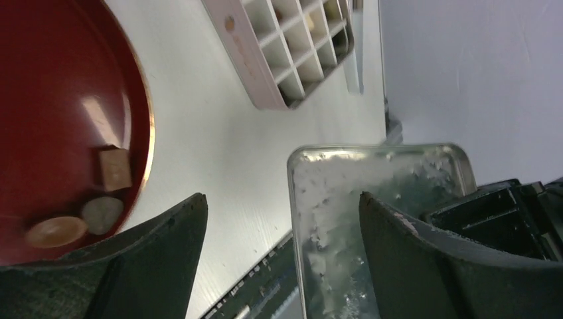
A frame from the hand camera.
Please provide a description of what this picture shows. The picture shows a close view of a pale tabletop holding a dark red round dish with small objects in it, a light-coloured tray divided into compartments, and a shiny squarish object with rounded corners, with two dark gripper fingers in the foreground.
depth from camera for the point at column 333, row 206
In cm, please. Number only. 24.8
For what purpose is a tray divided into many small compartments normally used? Keeping small items or portions separate
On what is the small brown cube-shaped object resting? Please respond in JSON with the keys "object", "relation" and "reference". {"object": "small brown cube-shaped object", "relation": "on", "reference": "dark red round dish"}
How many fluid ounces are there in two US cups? 16 US fluid ounces
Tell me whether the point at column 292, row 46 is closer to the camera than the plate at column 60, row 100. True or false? False
